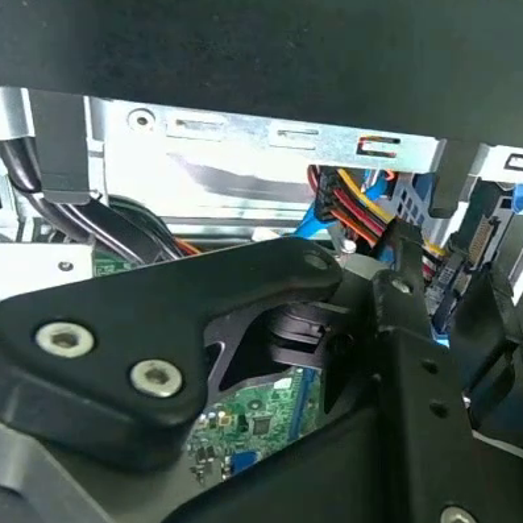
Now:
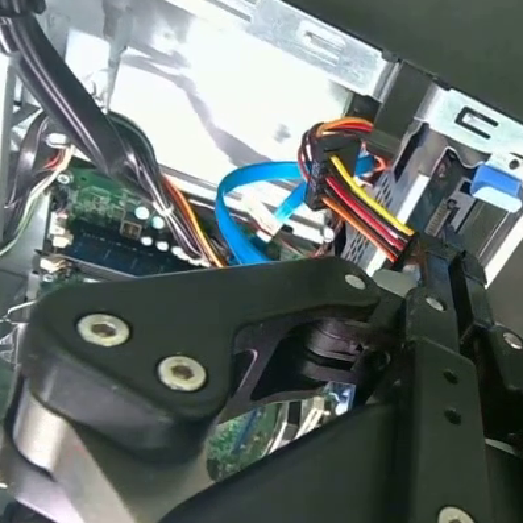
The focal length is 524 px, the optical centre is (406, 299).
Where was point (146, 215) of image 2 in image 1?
hidden
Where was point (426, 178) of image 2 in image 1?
[465, 203]
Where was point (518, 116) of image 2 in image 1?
out of view
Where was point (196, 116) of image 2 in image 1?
[172, 161]
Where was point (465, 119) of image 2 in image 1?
[512, 163]
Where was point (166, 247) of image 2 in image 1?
hidden
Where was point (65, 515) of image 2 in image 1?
on the gripper
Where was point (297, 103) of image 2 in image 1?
hidden
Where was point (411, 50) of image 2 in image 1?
[464, 129]
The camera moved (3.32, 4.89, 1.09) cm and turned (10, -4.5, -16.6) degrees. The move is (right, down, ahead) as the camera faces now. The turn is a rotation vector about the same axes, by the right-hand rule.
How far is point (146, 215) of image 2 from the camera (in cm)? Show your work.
In image 1: hidden, so can't triangulate
Depth by eye ≈ 30.4 cm
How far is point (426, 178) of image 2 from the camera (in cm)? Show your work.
In image 1: (465, 203)
Lens distortion: small
With the camera's turn undone = (465, 203) rotated by (-10, 4.5, 16.6) degrees = (518, 320)
Parallax in y = 320 - 178 = 142 px
Pixels from centre = 320 - 299 = 21 px
Depth = (focal length × move down - pixels from centre × move ahead) / parallax = (524 × 4.89 - 21 × 1.09) / 142 = (2562.36 - 22.89) / 142 = 2539.47 / 142 = 17.9 cm
